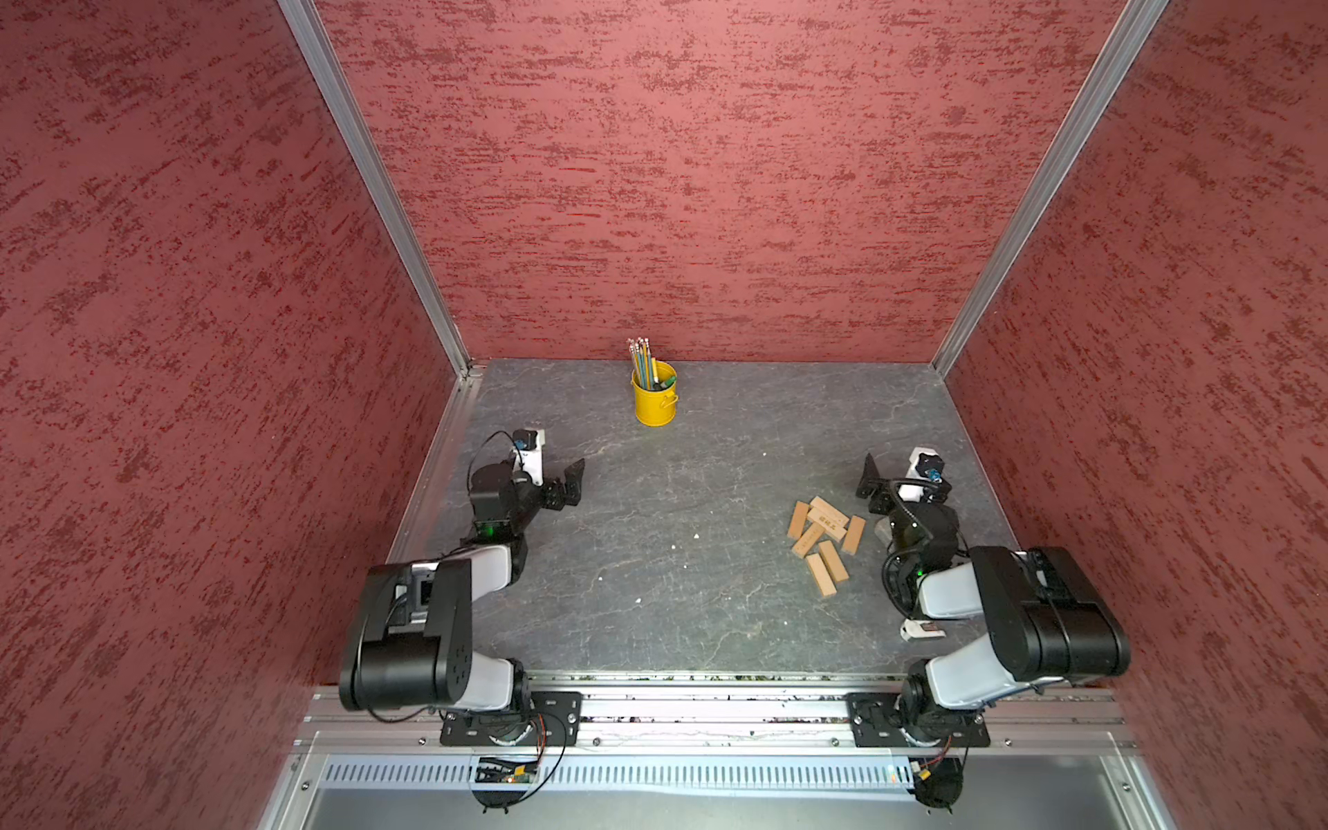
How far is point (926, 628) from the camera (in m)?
0.827
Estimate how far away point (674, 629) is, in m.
0.843
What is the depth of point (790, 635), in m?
0.841
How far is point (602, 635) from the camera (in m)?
0.836
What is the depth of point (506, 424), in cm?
111.1
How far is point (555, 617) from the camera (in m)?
0.855
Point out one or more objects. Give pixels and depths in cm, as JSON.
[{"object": "bundle of coloured pencils", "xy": [647, 371], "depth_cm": 105.3}, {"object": "yellow metal bucket", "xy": [655, 407], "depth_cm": 106.0}, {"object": "small white adapter box", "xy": [911, 629], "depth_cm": 82.3}]
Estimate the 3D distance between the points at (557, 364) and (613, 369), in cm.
13.7
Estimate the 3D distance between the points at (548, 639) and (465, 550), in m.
0.306
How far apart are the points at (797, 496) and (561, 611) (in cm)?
49.6
